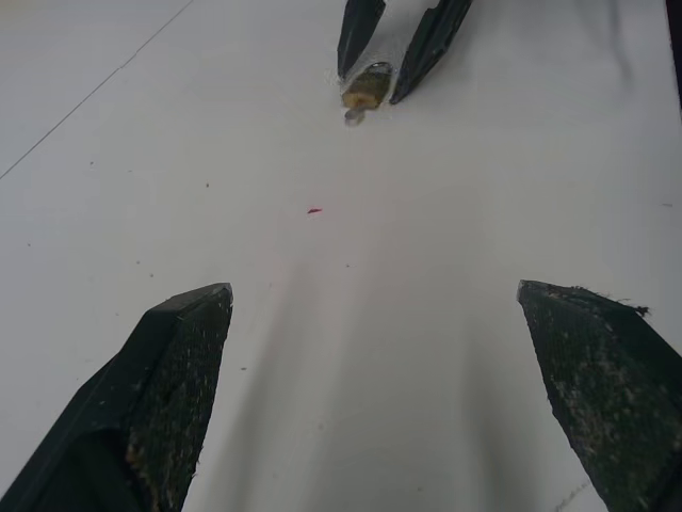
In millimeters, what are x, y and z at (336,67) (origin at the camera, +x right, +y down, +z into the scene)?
(-4, -125, 276)

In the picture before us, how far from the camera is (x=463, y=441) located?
13.3 centimetres

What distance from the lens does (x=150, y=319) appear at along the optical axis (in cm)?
7.4

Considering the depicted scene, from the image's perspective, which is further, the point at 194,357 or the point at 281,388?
the point at 281,388

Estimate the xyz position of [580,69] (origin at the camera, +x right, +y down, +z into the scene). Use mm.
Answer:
(135, -106, 237)

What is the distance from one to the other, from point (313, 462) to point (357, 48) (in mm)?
224

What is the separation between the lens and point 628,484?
0.215 feet

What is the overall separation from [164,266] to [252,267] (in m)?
0.04

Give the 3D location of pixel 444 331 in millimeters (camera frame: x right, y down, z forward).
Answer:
(38, 27, 155)

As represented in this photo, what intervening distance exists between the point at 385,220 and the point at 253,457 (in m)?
0.11

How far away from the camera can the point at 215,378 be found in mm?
91

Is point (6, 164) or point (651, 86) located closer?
point (651, 86)

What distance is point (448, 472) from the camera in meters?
0.13

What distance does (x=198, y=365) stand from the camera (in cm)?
7.9

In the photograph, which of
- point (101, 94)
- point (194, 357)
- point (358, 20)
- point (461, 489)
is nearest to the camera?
point (194, 357)

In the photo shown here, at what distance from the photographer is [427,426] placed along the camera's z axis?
137 millimetres

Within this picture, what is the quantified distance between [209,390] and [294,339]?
0.08 m

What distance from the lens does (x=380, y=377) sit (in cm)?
15.0

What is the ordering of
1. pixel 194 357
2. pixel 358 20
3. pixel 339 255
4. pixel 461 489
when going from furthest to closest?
pixel 358 20, pixel 339 255, pixel 461 489, pixel 194 357

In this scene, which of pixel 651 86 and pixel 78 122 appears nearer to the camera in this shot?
pixel 651 86

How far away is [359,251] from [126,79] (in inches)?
10.46

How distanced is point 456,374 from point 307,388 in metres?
0.05

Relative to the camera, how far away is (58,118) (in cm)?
30.9
